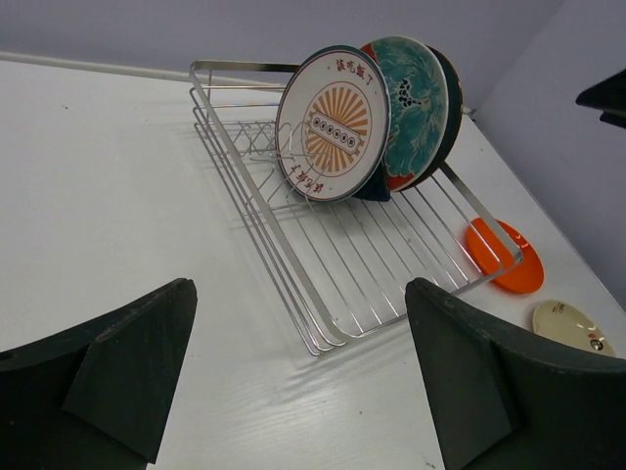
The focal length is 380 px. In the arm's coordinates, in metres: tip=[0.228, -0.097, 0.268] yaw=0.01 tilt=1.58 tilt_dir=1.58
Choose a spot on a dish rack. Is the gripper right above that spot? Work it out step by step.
Dish rack: pixel (339, 259)
Going straight down, the gripper lands at: (209, 435)
Error right in the picture ≈ 0.136 m
Error up in the picture ≈ 0.226 m
Picture right, in the arm's axes = (cos(yaw), sin(yaw)) = (cos(0.01), sin(0.01)) = (1.000, 0.010)
Picture up, in the arm's axes = (-sin(yaw), cos(yaw)) = (-0.010, 1.000)
Move = error right × picture right + error up × picture up = 0.136 × (1.000, 0.010) + 0.226 × (-0.010, 1.000) = (0.134, 0.227) m
Goal = tip + move = (0.228, -0.097) + (0.134, 0.227) = (0.362, 0.130) m
Length of the move = √(0.134² + 0.227²) = 0.264 m
Lined up (within 0.02 m)? 0.264 ≥ 0.02, so no
